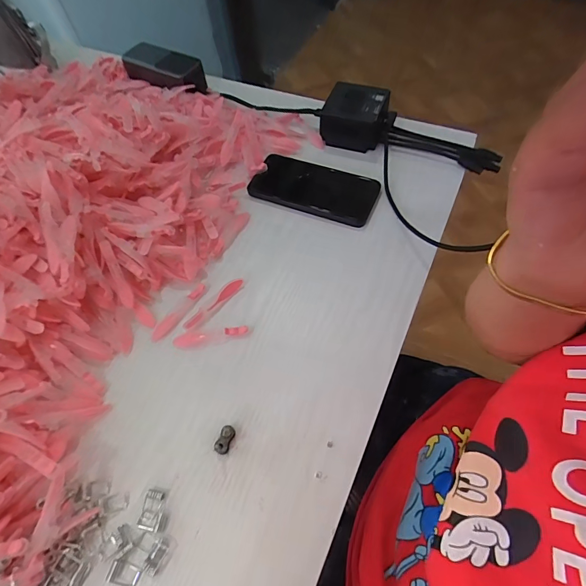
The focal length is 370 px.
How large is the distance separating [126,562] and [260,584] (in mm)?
106

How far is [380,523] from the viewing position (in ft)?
1.207

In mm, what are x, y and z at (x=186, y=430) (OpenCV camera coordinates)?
(-97, 125, 339)

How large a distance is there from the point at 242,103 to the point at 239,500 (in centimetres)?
52.8

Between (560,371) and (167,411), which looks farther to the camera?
(167,411)

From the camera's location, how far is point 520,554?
0.700 ft

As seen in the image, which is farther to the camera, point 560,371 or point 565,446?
point 560,371

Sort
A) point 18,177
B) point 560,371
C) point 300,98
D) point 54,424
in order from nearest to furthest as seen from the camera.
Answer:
point 560,371 < point 54,424 < point 18,177 < point 300,98

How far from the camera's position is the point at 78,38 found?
1.879m

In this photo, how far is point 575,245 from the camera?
0.420 ft

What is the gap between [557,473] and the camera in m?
0.211

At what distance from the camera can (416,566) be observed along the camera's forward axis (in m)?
0.301

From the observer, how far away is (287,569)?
286 mm

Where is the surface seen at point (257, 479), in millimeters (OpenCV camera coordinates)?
(-31, 159, 317)

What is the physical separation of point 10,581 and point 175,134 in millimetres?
487

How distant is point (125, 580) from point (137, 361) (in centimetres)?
18.0

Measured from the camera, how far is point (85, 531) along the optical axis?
0.994ft

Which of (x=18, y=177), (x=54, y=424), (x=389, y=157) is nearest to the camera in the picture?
(x=54, y=424)

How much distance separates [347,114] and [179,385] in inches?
15.28

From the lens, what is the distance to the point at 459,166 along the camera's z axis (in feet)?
1.614

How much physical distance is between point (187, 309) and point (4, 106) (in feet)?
1.391

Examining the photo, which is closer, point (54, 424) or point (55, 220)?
point (54, 424)

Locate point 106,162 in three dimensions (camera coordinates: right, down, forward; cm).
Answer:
(-21.3, -14.9, 42.4)
